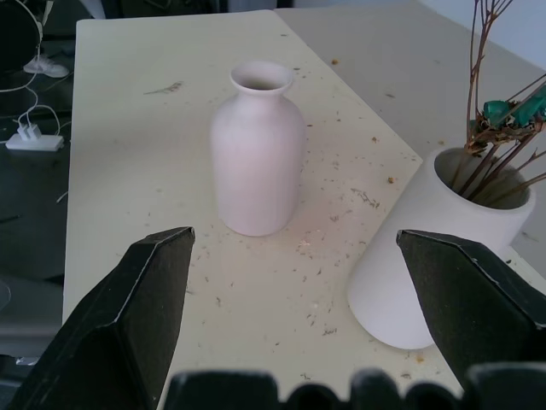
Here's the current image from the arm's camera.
Input: camera-to-surface at (288,45) minus camera-to-surface at (389,161) in cm?
Output: 21.2 cm
Input: So which is further, the surface at (330,62) or the surface at (333,339)?
Output: The surface at (330,62)
Input: I want to know how far the surface at (234,291) is from the surface at (389,161). (Unit: cm)
Output: 25.7 cm
Input: Range to the surface at (234,291) in cm?
Output: 28.0 cm
